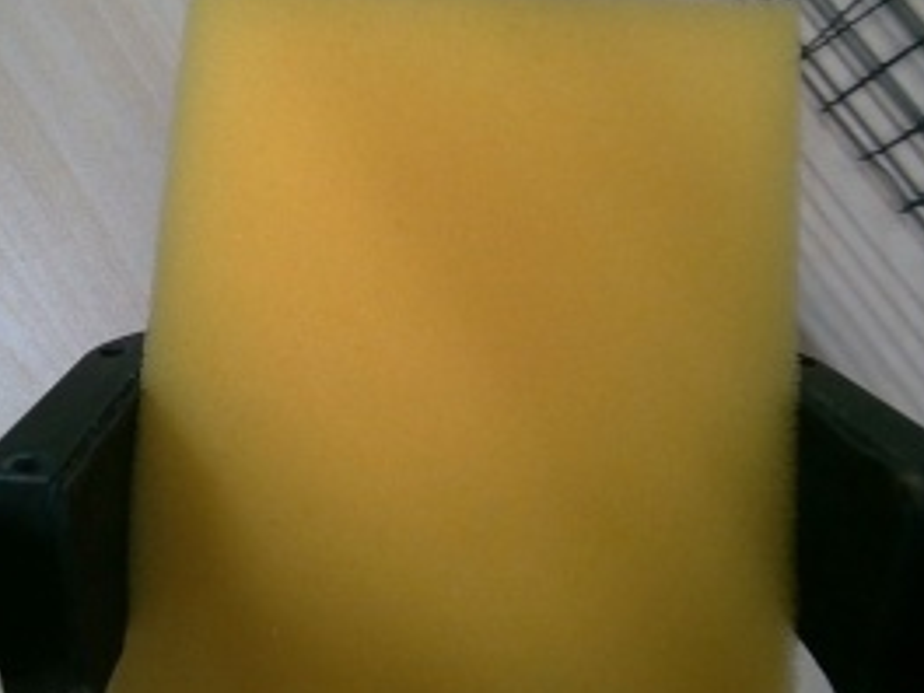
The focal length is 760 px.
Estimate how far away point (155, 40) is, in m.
0.175
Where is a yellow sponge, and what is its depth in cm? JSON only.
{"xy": [474, 355], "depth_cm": 7.4}
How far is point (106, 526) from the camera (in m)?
0.072
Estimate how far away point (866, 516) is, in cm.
6.8
